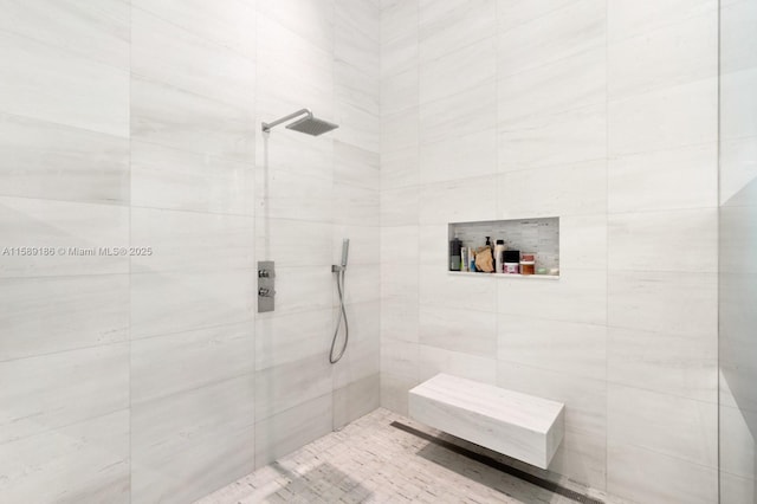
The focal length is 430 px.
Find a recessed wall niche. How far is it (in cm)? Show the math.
Location: (512, 240)
Edge pixels: (448, 237), (558, 247)
Size in the image = sqrt((558 - 448)^2 + (247 - 237)^2) = 110 px
Real size ≈ 70.9 cm
Depth = focal length * real size / size in the image = 430 * 70.9 / 110 = 277.2 cm
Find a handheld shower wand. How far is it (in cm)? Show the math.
Location: (342, 309)
Edge pixels: (336, 362), (345, 238)
Size in the image = sqrt((345 - 336)^2 + (362 - 238)^2) = 124 px
Real size ≈ 87.6 cm
Depth = focal length * real size / size in the image = 430 * 87.6 / 124 = 303.8 cm
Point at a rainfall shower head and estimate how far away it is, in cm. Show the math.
Location: (303, 123)
Edge pixels: (263, 123), (337, 126)
Size in the image = sqrt((337 - 263)^2 + (126 - 123)^2) = 74 px
Real size ≈ 41.0 cm
Depth = focal length * real size / size in the image = 430 * 41.0 / 74 = 238.2 cm
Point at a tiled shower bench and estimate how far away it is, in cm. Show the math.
Location: (491, 417)
Edge pixels: (409, 393), (562, 438)
Size in the image = sqrt((562 - 409)^2 + (438 - 393)^2) = 159 px
Real size ≈ 91.2 cm
Depth = focal length * real size / size in the image = 430 * 91.2 / 159 = 246.6 cm
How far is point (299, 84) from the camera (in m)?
2.809
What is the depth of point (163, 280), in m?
2.206
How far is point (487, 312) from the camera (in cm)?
283.5
